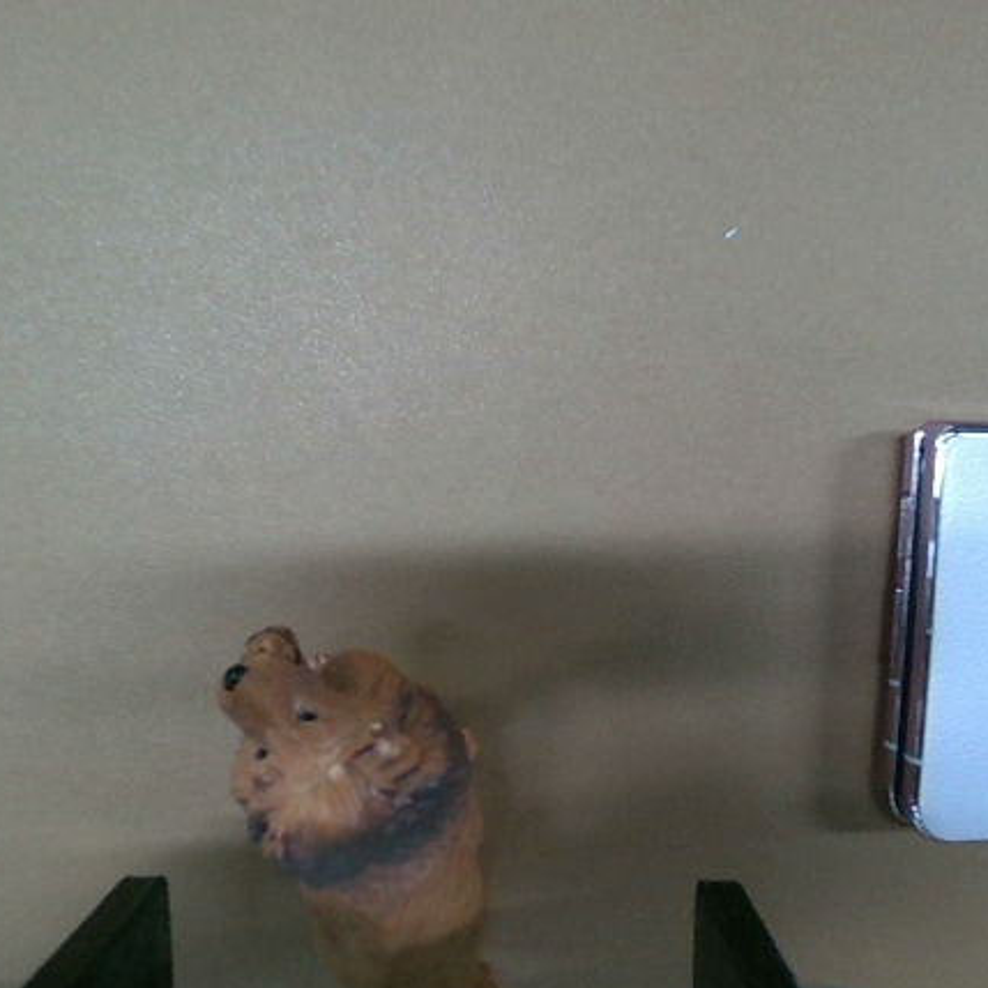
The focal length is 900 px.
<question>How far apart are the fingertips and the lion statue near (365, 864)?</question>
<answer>about 4.5 cm</answer>
